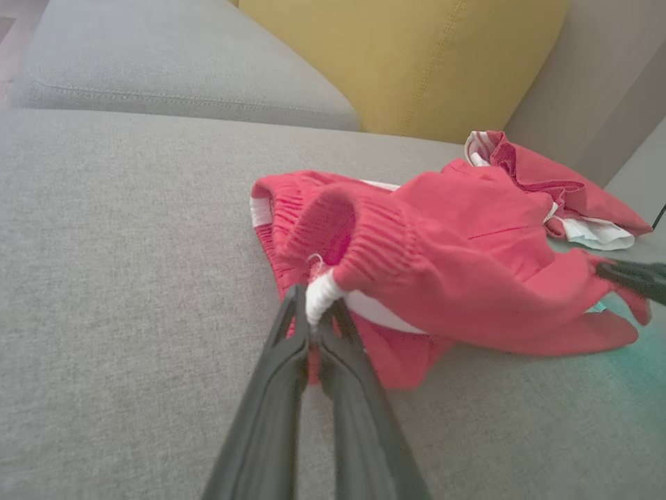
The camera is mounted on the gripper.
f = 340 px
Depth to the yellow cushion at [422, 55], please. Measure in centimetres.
60.3 cm
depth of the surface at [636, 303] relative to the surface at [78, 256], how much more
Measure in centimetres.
7.1 cm
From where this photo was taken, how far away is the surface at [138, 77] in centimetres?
46.2 cm
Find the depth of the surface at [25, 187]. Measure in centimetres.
19.3 cm
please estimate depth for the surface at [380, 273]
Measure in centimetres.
8.6 cm
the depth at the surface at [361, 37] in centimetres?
71.5 cm
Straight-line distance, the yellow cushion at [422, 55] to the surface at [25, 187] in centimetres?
61.1 cm
